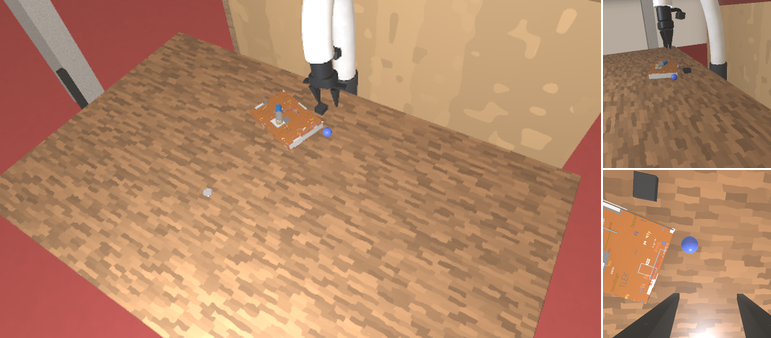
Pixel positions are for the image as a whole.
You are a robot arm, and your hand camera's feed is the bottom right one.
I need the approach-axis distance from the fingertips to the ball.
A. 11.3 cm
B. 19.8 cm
A
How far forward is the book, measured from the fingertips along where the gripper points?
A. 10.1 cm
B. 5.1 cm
A
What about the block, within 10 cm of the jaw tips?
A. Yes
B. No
B
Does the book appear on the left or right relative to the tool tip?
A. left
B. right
A
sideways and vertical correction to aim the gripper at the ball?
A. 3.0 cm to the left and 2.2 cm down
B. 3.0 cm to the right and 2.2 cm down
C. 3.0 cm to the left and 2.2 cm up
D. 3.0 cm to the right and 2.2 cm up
C
